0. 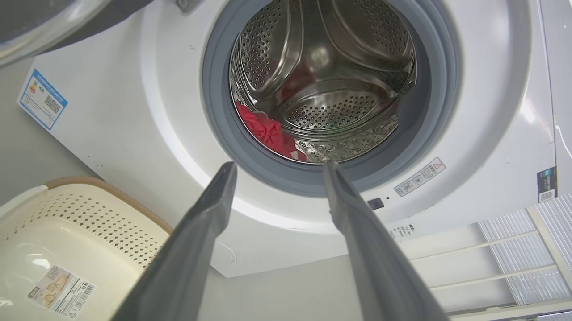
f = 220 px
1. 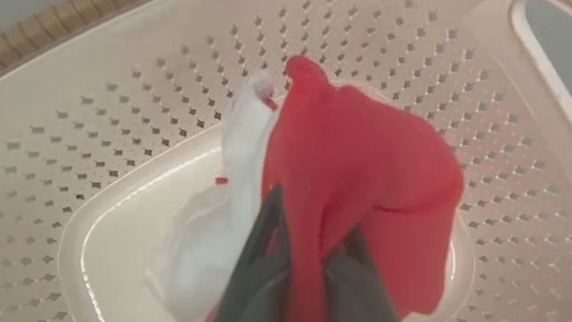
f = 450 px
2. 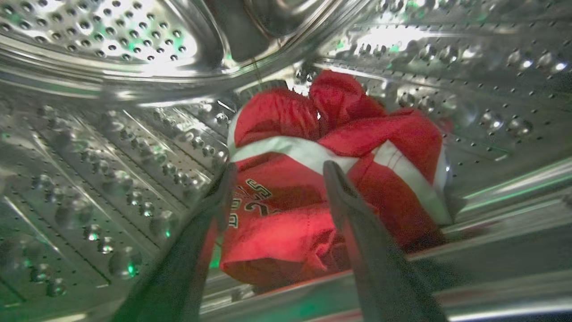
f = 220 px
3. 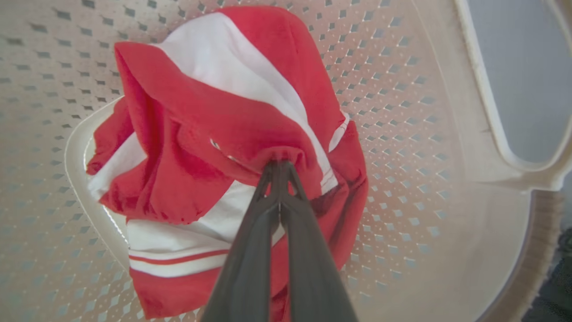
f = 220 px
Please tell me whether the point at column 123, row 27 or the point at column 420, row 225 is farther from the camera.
The point at column 420, row 225
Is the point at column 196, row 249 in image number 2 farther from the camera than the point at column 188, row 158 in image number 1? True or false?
False
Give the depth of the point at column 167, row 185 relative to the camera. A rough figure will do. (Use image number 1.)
About 13 inches
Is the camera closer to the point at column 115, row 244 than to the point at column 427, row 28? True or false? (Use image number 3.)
False
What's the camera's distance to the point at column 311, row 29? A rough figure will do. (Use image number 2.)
About 12 inches
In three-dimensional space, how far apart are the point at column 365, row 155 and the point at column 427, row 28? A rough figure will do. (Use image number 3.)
About 5 inches
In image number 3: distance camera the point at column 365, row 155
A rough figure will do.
About 9 inches
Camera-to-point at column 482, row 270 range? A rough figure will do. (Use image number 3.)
About 5 inches
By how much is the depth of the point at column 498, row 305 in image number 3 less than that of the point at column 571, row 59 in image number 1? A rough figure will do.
8 inches
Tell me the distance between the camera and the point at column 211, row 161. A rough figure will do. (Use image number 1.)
About 13 inches
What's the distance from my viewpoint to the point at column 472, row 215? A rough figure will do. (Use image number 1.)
About 12 inches
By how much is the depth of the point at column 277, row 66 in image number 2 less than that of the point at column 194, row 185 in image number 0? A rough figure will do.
4 inches
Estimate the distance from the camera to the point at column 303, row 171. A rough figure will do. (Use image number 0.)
About 17 inches
